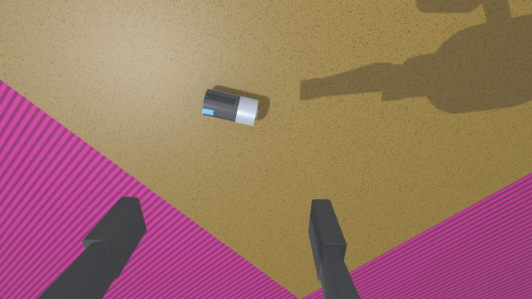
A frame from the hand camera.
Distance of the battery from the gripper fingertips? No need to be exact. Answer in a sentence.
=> The battery is located 15 cm from the end effector's fingertips.
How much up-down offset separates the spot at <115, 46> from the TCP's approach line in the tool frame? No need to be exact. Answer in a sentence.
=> Aligning the fingers with the spot at <115, 46>, as seen in the wrist camera, takes a vertical move of 6 cm up.
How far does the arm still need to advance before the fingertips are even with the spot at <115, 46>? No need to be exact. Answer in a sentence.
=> The approach-axis offset between the TCP and the spot at <115, 46> is 17 cm.
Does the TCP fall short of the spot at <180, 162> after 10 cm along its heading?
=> Yes.
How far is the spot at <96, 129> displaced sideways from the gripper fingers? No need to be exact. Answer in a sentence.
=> Centering the tool tip on the spot at <96, 129> calls for a sideways translation of 17 cm left.
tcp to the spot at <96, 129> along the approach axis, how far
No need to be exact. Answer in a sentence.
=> Moving straight along its axis, the tool tip reaches the level of the spot at <96, 129> after 17 cm.
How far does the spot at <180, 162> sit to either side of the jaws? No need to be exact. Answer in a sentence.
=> The side-to-side move that centers the gripper on the spot at <180, 162> is 8 cm left.
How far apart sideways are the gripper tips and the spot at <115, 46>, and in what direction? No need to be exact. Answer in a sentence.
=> For the fingers to line up with the spot at <115, 46>, the hand should shift 12 cm left.
